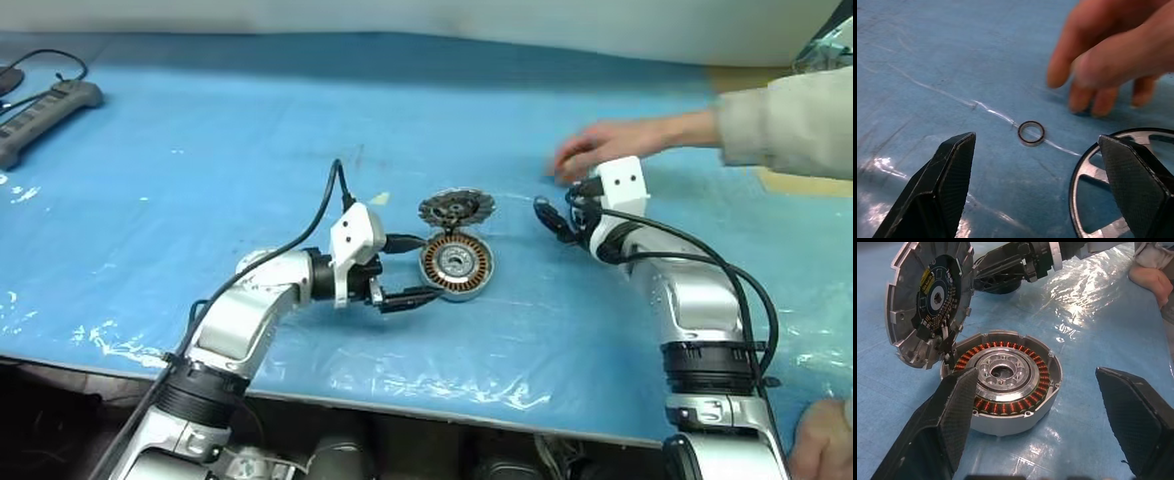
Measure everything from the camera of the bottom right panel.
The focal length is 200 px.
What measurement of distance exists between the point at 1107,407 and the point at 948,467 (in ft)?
0.24

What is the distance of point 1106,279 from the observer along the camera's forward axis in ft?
1.32

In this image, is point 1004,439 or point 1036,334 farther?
point 1036,334

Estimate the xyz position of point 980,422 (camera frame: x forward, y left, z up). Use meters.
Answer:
(0.125, 0.022, -0.039)

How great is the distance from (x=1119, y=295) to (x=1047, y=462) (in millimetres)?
330

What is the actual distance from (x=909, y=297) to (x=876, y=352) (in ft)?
0.45

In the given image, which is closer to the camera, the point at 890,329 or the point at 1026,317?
the point at 890,329

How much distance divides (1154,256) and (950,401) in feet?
1.66

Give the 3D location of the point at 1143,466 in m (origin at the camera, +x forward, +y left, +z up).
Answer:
(0.067, -0.044, -0.037)

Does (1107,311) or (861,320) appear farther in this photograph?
(1107,311)

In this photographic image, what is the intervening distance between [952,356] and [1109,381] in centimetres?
11.9

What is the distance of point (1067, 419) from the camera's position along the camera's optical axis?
160 millimetres

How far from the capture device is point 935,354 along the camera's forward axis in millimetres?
139

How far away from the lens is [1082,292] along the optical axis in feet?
1.13

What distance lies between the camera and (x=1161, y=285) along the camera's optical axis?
0.37 m

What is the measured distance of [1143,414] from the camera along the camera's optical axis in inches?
2.65

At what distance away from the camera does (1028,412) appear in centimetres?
12.7

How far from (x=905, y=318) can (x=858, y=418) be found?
0.10 meters

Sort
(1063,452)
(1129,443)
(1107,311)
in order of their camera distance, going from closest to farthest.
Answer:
1. (1129,443)
2. (1063,452)
3. (1107,311)

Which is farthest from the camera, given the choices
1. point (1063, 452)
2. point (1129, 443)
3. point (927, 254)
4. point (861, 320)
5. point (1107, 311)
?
point (1107, 311)

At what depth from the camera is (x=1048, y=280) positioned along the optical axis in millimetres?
361

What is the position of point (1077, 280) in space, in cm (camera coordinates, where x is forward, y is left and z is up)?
(37.8, -12.0, 15.8)

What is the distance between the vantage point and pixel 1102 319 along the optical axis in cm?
28.4
